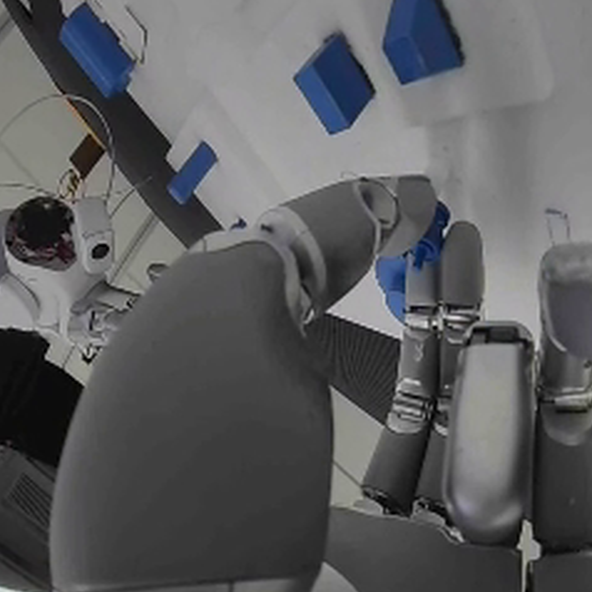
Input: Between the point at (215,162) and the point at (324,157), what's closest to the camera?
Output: the point at (324,157)
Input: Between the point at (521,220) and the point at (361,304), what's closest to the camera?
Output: the point at (521,220)
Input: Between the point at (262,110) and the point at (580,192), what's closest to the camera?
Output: the point at (580,192)
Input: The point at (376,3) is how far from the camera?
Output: roughly 8.4 centimetres
